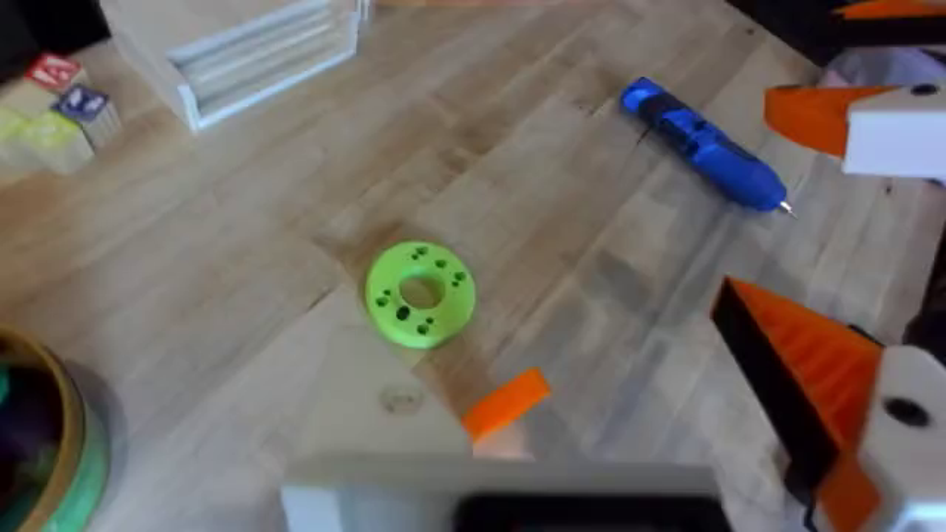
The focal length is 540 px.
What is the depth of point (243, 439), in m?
0.38
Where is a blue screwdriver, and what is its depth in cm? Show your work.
Position in the image: (702, 141)
Endpoints: (624, 90), (788, 212)
Size in the image = sqrt((788 - 624)^2 + (212 - 90)^2) = 204 px
Actual size ≈ 23.4 cm
Distance = focal length * actual size / size in the image = 540 * 23.4 / 204 = 61.9 cm
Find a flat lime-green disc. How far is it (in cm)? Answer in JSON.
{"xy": [419, 293], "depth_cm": 45.3}
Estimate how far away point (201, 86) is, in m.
0.47
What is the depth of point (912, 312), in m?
0.58
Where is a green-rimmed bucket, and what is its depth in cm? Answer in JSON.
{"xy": [43, 435], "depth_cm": 30.2}
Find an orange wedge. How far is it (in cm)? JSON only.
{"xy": [507, 402], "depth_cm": 35.9}
